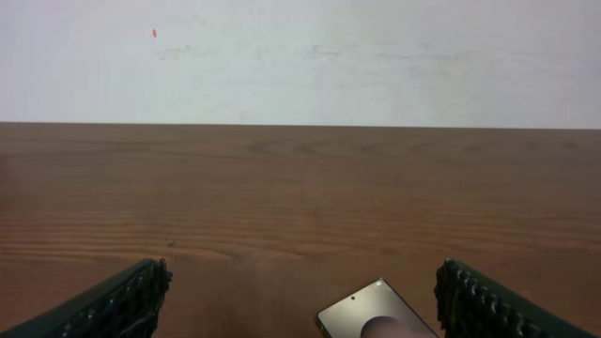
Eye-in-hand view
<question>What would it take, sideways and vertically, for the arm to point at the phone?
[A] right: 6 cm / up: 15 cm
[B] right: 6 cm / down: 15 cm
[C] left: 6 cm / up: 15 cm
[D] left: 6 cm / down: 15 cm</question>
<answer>[B]</answer>
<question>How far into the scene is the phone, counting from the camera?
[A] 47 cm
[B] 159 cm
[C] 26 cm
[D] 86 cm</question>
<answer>[C]</answer>
